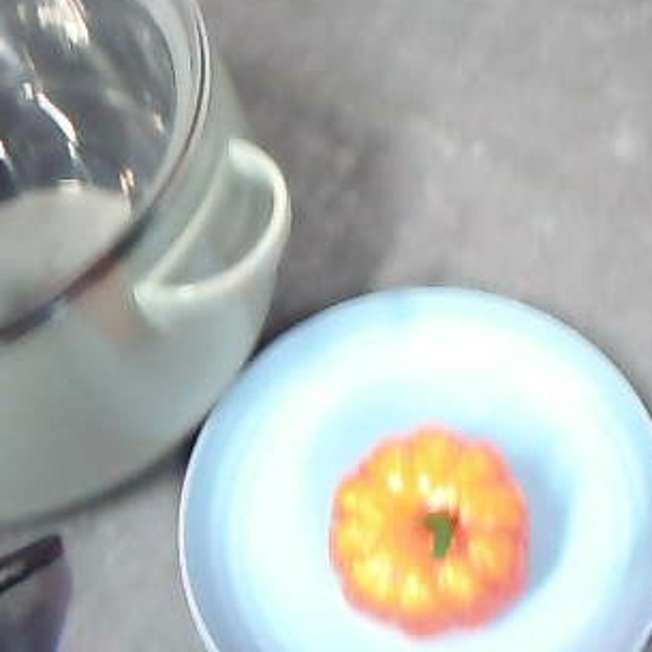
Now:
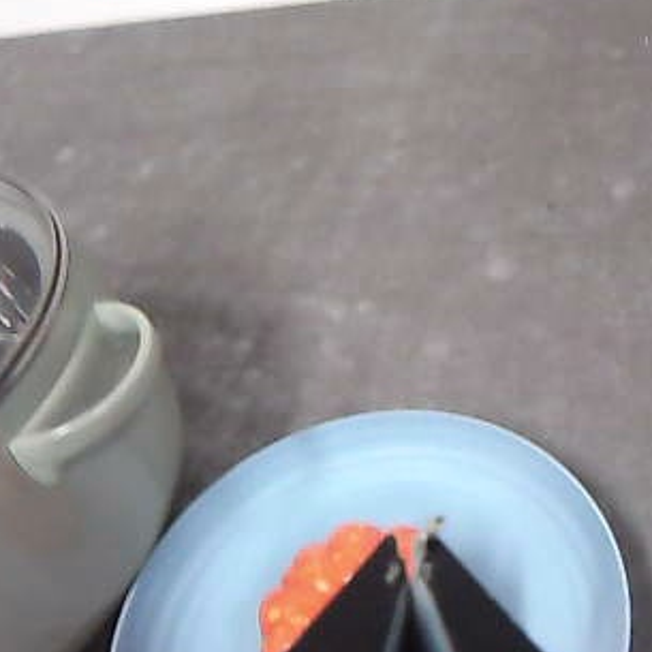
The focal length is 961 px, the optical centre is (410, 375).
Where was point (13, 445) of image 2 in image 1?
[139, 291]
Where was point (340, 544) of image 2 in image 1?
[421, 444]
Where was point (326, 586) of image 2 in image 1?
[400, 487]
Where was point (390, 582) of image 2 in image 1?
on the gripper
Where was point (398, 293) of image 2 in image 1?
[516, 144]
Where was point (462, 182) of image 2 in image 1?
[612, 21]
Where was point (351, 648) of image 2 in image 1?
on the gripper
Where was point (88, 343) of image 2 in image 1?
[219, 188]
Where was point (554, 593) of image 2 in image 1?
[600, 518]
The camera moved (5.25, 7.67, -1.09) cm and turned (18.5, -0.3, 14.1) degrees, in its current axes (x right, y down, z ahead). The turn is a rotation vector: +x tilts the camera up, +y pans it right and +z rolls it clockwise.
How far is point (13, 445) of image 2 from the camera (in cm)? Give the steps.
Same point in image 1: (139, 291)
Lens distortion: small
Without the rotation = (139, 291) rotated by (-18.5, 0.3, -14.1) degrees = (161, 674)
Disparity in y = 674 − 445 = 229 px
Pixels from centre = 674 − 375 = 299 px
Depth = (focal length × move down − pixels from centre × move ahead) ÷ disparity = (961 × 7.67 − 299 × (-1.09)) ÷ 229 = (7370.87 − (-325.91)) ÷ 229 = 7696.78 ÷ 229 = 33.6 cm
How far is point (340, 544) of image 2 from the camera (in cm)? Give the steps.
Same point in image 1: (421, 444)
Lens distortion: small
Without the rotation = (421, 444) rotated by (-18.5, 0.3, -14.1) degrees = (485, 766)
Disparity in y = 766 − 544 = 222 px
Pixels from centre = 766 − 375 = 391 px
Depth = (focal length × move down − pixels from centre × move ahead) ÷ disparity = (961 × 7.67 − 391 × (-1.09)) ÷ 222 = (7370.87 − (-426.19)) ÷ 222 = 7797.06 ÷ 222 = 35.1 cm
